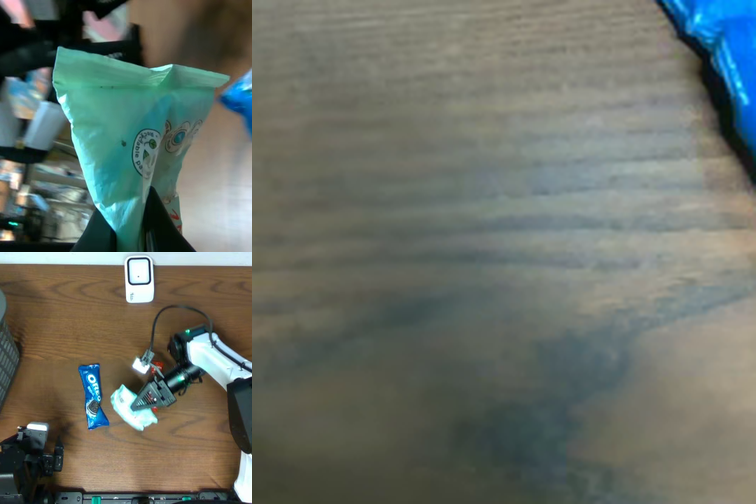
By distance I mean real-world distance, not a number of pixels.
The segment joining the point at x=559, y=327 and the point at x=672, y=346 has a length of 2.4 cm.
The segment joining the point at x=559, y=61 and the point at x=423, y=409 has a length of 9.4 cm.
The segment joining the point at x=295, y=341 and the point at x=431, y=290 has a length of 3.3 cm.
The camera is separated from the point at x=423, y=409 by 19.8 cm.
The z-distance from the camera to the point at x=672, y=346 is 20.8 cm.
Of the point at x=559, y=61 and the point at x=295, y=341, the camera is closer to the point at x=295, y=341.
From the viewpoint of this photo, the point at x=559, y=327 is 20.8 cm away.
